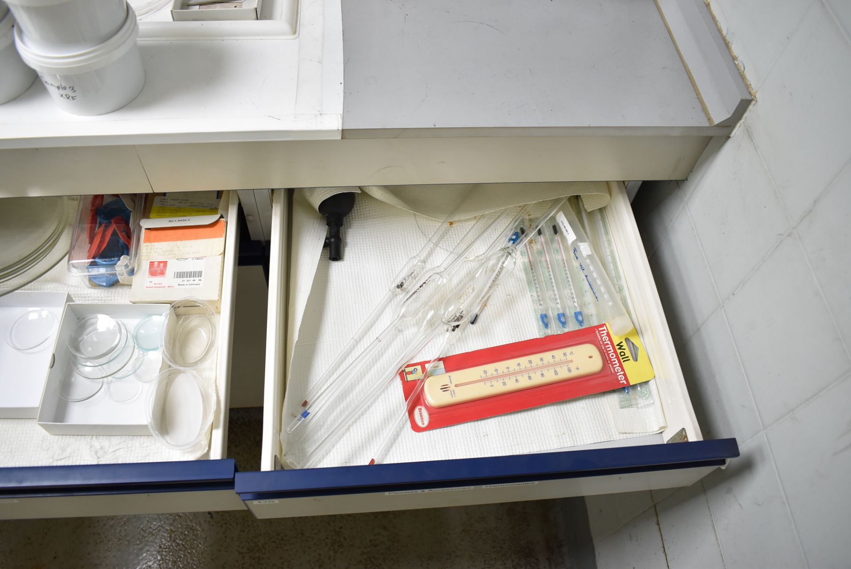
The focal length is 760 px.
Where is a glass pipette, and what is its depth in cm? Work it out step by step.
Position in the image: (446, 323)
Endpoints: (303, 466), (564, 198)
Size in pixels = sqrt((564 - 303)^2 + (466 - 198)^2) = 374 px
Real size ≈ 45.2 cm
Depth = focal length * real size / size in pixels = 760 * 45.2 / 374 = 91.9 cm
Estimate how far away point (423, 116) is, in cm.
80.2
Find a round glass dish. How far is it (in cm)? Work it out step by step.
Position in the image: (181, 408)
Endpoints: (178, 449), (182, 369)
Size in pixels = sqrt((182 - 178)^2 + (449 - 369)^2) = 80 px
Real size ≈ 8.6 cm
Depth = focal length * real size / size in pixels = 760 * 8.6 / 80 = 81.7 cm
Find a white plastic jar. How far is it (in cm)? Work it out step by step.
Position in the image: (89, 71)
Endpoints: (26, 64), (144, 71)
Size in pixels = sqrt((144 - 26)^2 + (71 - 64)^2) = 118 px
Real size ≈ 11.3 cm
Depth = focal length * real size / size in pixels = 760 * 11.3 / 118 = 72.8 cm
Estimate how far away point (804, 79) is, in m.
0.725
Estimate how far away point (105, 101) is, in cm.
75.4
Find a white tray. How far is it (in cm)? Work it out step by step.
Position in the image: (99, 405)
Endpoints: (82, 434), (109, 305)
Size in pixels = sqrt((109 - 82)^2 + (434 - 305)^2) = 132 px
Real size ≈ 14.4 cm
Depth = focal length * real size / size in pixels = 760 * 14.4 / 132 = 82.9 cm
